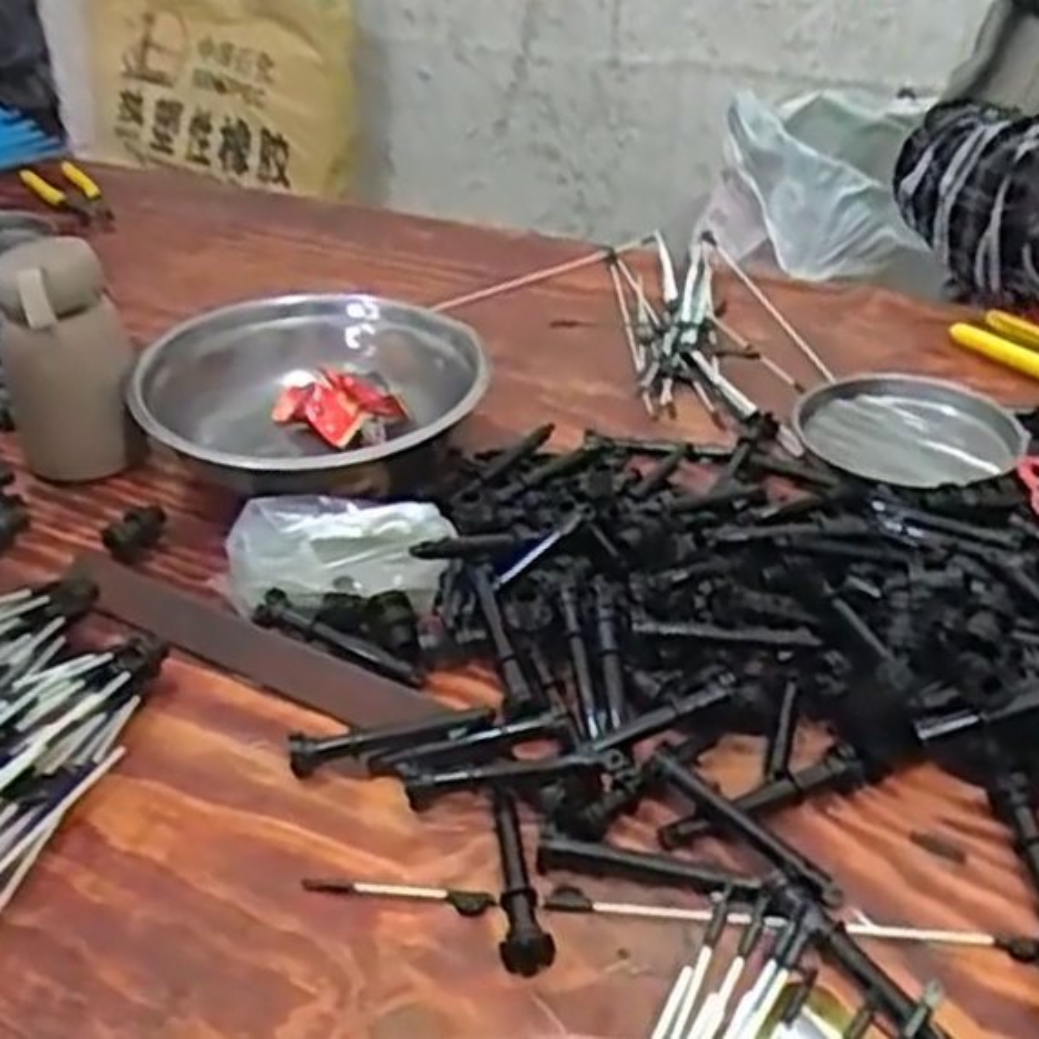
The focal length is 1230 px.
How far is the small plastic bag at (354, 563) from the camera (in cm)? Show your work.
Opposite edges: (227, 534), (457, 532)
Actual span ≈ 12.4 cm
Span in the image = √((457 − 227)² + (534 − 532)²) = 230 px
Depth = focal length × actual span / span in the image = 1230 × 12.4 / 230 = 66.3 cm
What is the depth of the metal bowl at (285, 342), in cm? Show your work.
Opposite edges: (126, 387), (488, 387)
Actual span ≈ 23.4 cm
Span in the image = 488 − 126 = 362 px
Depth = focal length × actual span / span in the image = 1230 × 23.4 / 362 = 79.5 cm
